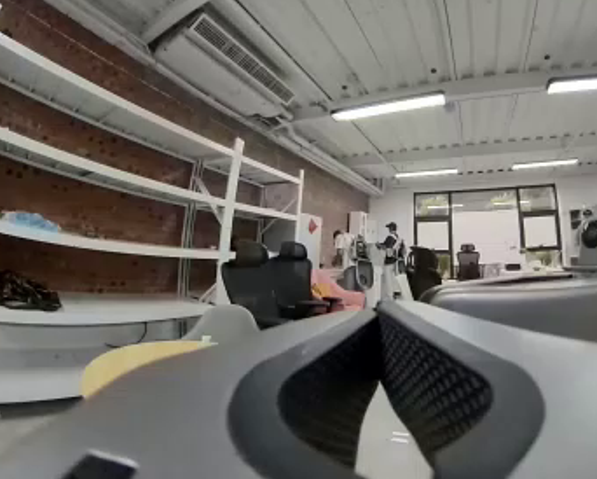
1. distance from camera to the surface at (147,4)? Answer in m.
About 1.63 meters
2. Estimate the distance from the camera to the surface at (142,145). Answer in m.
About 2.21 meters
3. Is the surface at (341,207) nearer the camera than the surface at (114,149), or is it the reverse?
The surface at (114,149)
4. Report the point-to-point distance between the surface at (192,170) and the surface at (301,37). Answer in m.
About 1.68 meters
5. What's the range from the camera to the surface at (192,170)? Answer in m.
About 2.66 meters
